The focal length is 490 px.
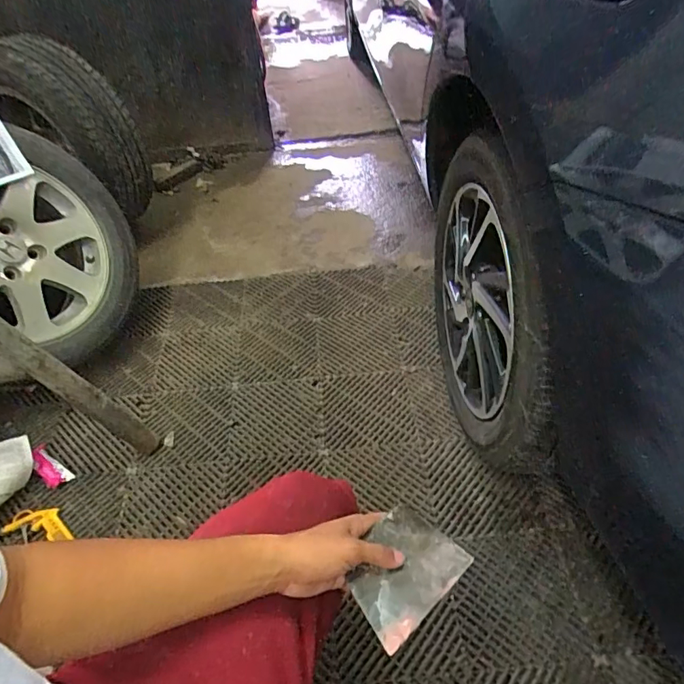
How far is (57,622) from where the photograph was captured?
1.298 ft

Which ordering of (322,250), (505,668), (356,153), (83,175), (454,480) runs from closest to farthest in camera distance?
(505,668) → (454,480) → (83,175) → (322,250) → (356,153)

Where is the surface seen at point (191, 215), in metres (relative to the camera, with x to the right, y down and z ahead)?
(-0.538, -0.451, 1.733)

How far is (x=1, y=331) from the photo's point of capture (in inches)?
31.31

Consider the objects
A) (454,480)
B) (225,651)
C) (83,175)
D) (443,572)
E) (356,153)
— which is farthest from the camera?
(356,153)

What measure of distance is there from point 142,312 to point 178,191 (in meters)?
0.659

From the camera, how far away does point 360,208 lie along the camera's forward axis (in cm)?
165.3

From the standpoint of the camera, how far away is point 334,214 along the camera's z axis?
65.37 inches

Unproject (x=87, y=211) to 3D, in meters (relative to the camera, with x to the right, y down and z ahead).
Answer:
(-0.600, -0.307, 1.143)

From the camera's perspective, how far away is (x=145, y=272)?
148.1 centimetres

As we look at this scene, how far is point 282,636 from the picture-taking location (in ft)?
1.632

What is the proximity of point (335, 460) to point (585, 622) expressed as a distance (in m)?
0.506

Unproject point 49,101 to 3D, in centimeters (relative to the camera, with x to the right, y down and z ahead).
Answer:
(-74.4, -61.3, 123.6)

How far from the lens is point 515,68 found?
2.288ft

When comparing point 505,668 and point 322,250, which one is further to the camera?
point 322,250

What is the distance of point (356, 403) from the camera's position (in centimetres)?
109.7

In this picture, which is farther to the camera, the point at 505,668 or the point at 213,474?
the point at 213,474

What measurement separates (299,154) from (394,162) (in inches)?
16.23

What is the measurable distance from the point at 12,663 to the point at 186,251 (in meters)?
1.340

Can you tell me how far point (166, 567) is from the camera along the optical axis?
43.9cm

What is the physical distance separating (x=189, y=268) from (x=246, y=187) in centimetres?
47.3

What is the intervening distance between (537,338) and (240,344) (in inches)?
31.91
